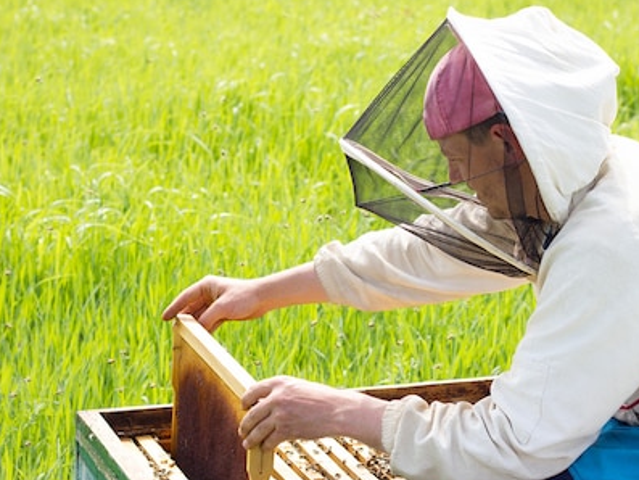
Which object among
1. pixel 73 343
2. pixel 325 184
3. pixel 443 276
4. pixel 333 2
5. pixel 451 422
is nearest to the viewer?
pixel 451 422

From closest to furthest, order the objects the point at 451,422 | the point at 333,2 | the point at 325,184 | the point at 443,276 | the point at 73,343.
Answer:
1. the point at 451,422
2. the point at 443,276
3. the point at 73,343
4. the point at 325,184
5. the point at 333,2

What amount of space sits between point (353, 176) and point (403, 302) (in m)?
0.65

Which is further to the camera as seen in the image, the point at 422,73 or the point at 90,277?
the point at 90,277

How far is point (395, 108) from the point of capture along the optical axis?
18.9 feet

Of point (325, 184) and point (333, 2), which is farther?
point (333, 2)

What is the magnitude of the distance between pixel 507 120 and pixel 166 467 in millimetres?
1517

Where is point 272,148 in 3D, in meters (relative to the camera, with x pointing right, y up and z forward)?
(-0.23, 0.44, 13.28)

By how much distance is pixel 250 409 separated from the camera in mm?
5507

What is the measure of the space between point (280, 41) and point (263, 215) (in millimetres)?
6374

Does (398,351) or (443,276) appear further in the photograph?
(398,351)

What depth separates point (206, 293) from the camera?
22.4 ft

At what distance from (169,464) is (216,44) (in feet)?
34.9

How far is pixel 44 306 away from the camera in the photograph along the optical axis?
9.56 meters

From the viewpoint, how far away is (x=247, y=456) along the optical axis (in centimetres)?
570

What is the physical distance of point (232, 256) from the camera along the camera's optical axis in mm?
10483

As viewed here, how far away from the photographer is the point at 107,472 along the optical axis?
6017 mm

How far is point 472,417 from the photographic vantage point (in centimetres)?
515

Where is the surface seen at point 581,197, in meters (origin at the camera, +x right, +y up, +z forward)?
(0.51, 0.08, 5.26)

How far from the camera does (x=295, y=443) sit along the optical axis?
6694 mm

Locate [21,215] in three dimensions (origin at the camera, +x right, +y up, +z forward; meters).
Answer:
(-1.20, 0.10, 11.00)

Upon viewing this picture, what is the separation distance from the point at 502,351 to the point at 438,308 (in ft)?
1.77

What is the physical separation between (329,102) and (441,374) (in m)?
5.44
